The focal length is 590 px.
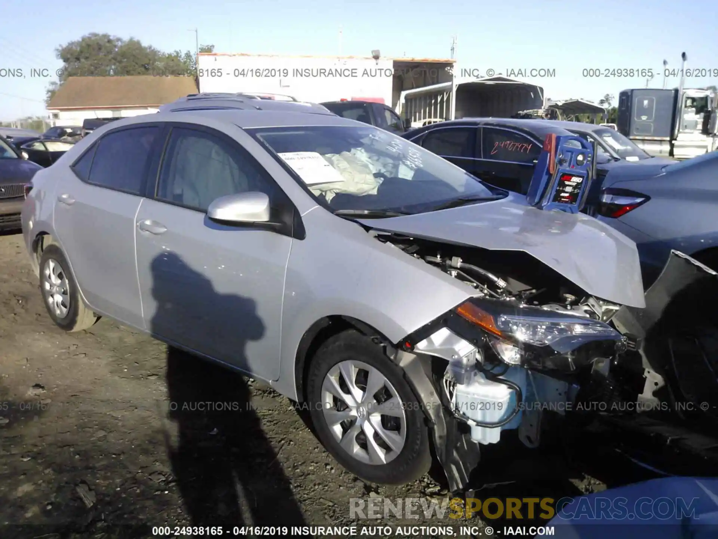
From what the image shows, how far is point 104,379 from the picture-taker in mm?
3865

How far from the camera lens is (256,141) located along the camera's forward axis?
3.21 meters

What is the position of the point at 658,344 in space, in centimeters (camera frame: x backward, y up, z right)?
(-271, -34, 137)

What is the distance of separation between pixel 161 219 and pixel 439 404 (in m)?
1.97

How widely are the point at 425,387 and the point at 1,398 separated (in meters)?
2.73

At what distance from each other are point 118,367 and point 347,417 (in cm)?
204

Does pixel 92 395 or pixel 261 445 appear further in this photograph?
pixel 92 395

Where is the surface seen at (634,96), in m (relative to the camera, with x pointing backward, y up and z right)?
(-19.98, 5.83, 9.32)

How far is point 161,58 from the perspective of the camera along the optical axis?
209ft

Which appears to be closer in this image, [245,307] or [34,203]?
[245,307]

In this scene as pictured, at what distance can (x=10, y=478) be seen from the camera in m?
2.81

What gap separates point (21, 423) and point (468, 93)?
29455mm

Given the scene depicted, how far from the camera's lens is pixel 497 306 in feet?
7.91

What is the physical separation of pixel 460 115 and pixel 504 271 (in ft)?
97.1

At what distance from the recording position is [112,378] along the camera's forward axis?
3879 millimetres

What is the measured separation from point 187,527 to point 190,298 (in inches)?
48.8

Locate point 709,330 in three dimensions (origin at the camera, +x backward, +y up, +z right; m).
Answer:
(-2.66, -0.27, 1.57)

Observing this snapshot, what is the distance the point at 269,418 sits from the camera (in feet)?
11.1

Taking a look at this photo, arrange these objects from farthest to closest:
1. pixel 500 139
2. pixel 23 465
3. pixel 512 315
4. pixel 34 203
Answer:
pixel 500 139 → pixel 34 203 → pixel 23 465 → pixel 512 315

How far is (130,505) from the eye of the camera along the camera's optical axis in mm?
2635

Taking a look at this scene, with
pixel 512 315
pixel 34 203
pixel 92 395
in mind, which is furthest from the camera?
pixel 34 203

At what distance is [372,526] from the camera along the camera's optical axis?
2.55m

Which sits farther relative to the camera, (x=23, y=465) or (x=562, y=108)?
(x=562, y=108)
